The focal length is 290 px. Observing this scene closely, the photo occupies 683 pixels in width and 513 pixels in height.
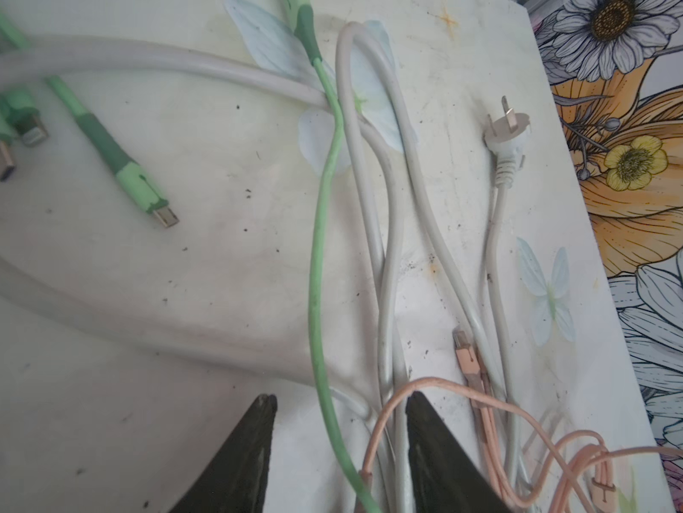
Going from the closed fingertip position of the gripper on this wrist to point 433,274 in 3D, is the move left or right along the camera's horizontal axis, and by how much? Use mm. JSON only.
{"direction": "right", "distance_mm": 56}

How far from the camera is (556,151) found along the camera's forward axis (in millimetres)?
322

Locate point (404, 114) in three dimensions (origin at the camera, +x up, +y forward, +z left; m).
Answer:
(0.081, 0.173, -0.038)

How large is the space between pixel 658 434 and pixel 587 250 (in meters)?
0.319

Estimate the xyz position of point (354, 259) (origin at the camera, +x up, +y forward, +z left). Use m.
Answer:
(-0.001, 0.142, -0.006)

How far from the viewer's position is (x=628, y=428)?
318 millimetres

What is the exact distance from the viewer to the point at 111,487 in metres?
0.083

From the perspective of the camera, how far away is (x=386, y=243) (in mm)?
154

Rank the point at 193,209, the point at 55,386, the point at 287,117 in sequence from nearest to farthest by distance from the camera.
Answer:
the point at 55,386 < the point at 193,209 < the point at 287,117

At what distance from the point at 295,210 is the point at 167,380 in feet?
0.244

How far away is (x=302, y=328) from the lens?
12.2 cm

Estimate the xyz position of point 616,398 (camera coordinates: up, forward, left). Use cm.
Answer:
(-14.0, 31.1, -29.2)

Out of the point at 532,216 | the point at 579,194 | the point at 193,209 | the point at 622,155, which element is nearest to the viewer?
the point at 193,209

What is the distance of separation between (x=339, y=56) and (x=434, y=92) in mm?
110

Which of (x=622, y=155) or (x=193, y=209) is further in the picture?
(x=622, y=155)

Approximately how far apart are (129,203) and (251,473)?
8.4cm

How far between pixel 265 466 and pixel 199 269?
2.47 inches

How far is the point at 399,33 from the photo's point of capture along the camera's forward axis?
19.2cm

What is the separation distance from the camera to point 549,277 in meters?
0.264

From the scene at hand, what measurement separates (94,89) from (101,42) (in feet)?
0.054

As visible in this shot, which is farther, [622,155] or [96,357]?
[622,155]

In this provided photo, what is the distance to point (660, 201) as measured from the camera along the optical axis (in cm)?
35.8

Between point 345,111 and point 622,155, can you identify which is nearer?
point 345,111

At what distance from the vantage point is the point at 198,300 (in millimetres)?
102

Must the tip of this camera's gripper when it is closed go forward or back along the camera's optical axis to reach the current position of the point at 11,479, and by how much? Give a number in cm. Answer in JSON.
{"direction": "back", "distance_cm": 2.2}

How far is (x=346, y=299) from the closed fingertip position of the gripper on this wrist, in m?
0.050

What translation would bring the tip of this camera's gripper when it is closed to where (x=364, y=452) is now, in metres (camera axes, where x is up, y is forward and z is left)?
(-0.033, 0.034, -0.011)
